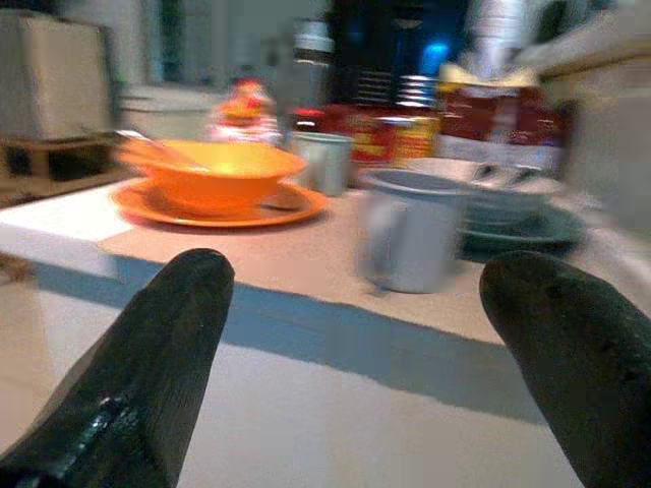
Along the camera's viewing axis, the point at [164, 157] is 461 mm out.
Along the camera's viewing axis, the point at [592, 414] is 67 mm out.
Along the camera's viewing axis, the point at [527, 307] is 84 mm out.
